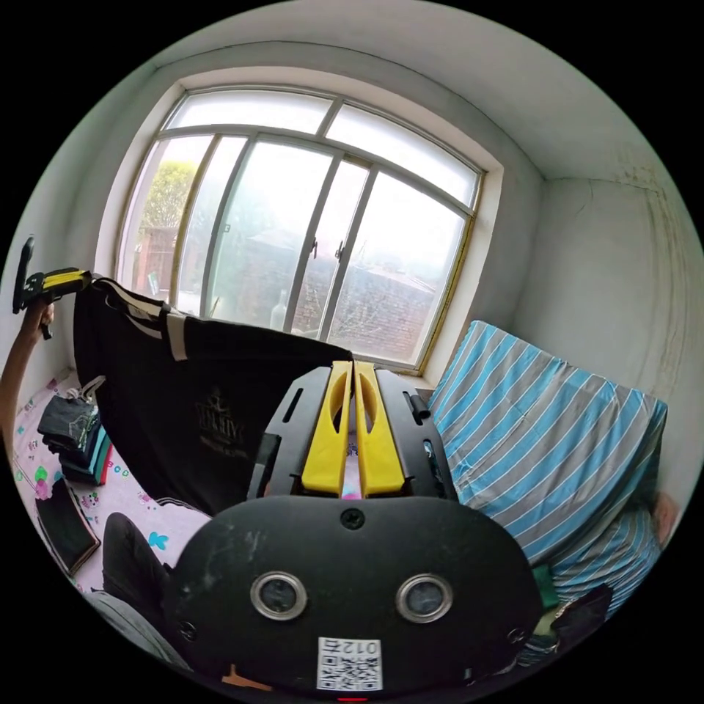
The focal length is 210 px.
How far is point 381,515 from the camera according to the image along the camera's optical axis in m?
0.04

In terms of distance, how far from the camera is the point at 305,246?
1.43m

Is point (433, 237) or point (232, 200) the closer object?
point (232, 200)

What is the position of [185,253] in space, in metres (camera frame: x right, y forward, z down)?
(-1.360, 1.265, -0.874)

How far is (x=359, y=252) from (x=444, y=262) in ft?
2.65

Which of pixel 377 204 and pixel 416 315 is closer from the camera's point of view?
pixel 377 204

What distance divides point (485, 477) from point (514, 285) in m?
1.63

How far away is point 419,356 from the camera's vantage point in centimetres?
197.6

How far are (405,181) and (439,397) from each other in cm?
187.4

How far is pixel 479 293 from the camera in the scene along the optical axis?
1469mm

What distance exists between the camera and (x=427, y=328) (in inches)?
75.13

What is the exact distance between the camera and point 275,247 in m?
1.41

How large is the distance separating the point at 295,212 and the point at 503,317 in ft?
6.56

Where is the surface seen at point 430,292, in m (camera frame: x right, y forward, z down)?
(0.748, 1.772, -0.612)

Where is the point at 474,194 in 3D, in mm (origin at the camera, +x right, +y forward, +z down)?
(1205, 1382, -1568)

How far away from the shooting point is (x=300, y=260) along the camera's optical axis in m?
1.47

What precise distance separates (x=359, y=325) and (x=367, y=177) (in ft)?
4.19

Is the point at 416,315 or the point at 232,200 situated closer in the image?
the point at 232,200

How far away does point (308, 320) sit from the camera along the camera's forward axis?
1689 millimetres

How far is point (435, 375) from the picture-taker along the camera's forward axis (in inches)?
72.27

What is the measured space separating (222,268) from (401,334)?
1671mm
